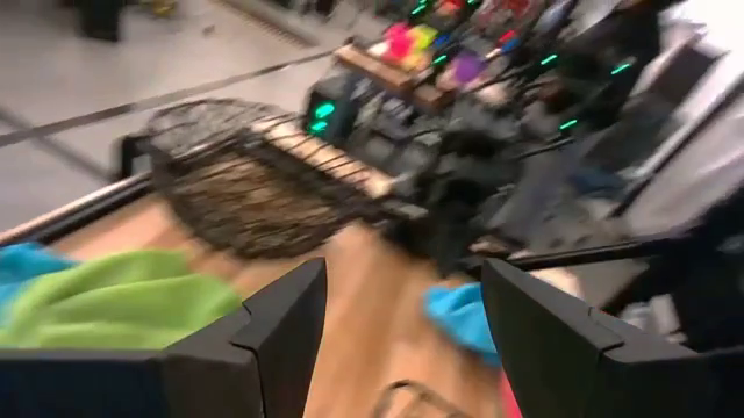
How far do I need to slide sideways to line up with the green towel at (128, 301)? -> Left 23.8 cm
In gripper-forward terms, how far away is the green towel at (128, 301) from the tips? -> Around 19.8 cm
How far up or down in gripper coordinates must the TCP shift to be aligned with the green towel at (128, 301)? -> Down 14.0 cm
